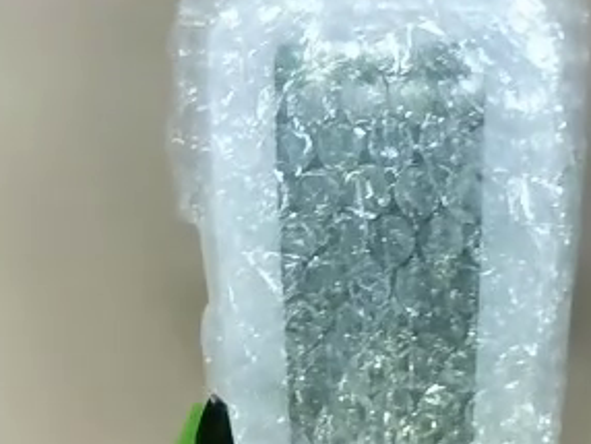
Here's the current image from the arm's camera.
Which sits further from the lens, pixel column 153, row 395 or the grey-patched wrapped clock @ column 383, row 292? Pixel column 153, row 395
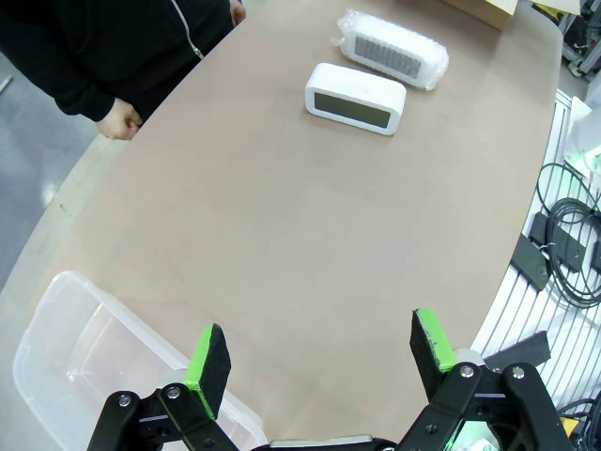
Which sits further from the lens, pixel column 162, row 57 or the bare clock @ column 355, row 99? Pixel column 162, row 57
